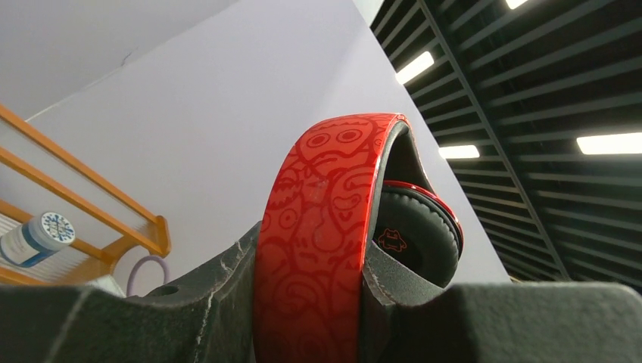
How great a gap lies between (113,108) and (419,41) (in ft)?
8.325

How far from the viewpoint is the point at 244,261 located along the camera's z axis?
0.098m

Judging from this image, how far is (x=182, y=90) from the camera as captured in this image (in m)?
0.782

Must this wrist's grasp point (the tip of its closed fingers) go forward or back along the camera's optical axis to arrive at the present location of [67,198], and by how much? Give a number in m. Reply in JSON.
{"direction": "forward", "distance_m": 0.330}

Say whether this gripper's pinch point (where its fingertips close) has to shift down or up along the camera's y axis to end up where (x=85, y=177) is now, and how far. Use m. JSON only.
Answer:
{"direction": "up", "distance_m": 0.033}

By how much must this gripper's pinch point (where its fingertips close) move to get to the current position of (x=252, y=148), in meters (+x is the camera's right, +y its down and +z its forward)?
(-0.169, -0.109, 0.655)

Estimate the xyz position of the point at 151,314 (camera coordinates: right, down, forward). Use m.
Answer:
(-0.024, 0.018, 0.045)

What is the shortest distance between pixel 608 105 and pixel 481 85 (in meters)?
0.838

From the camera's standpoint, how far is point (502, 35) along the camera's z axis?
1.966 m

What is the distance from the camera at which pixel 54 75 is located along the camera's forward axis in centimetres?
66.2

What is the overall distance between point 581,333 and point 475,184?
3403 millimetres

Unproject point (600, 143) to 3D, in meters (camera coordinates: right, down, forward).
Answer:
(1.483, -0.226, 1.737)

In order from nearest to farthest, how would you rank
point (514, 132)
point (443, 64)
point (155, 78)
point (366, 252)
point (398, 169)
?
point (366, 252) → point (398, 169) → point (155, 78) → point (514, 132) → point (443, 64)

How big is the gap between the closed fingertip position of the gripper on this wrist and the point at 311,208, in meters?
0.048

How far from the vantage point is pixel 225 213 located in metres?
0.808

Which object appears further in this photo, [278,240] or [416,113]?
[416,113]

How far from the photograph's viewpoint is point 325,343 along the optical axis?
0.096m

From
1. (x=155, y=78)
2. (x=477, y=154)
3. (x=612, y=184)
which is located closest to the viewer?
(x=155, y=78)

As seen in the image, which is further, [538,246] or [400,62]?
[400,62]

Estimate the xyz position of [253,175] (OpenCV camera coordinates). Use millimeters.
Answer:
(-175, -25, 808)

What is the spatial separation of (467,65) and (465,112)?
40.3cm

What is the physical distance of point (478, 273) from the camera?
0.862 m

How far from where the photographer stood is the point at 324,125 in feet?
0.425

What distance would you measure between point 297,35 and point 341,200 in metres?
0.787

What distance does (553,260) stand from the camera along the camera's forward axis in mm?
2634

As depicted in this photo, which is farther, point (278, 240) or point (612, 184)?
point (612, 184)

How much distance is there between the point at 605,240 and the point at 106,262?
2.705 meters
